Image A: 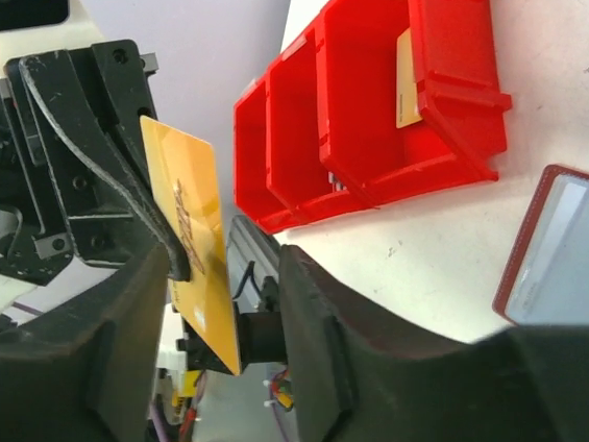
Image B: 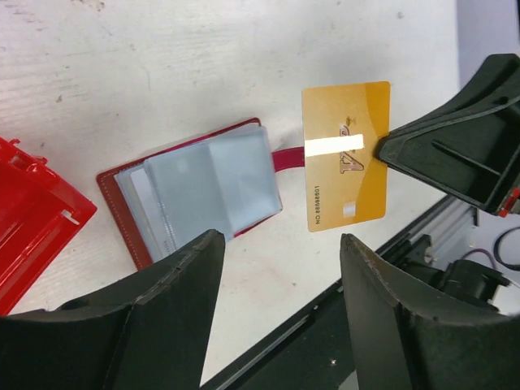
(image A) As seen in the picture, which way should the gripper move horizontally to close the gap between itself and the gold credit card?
Left
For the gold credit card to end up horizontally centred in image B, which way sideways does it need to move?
Left
